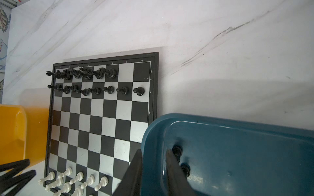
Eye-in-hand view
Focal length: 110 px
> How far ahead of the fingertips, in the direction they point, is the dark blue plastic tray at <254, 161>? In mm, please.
about 35 millimetres
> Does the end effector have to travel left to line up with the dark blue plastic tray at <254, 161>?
no
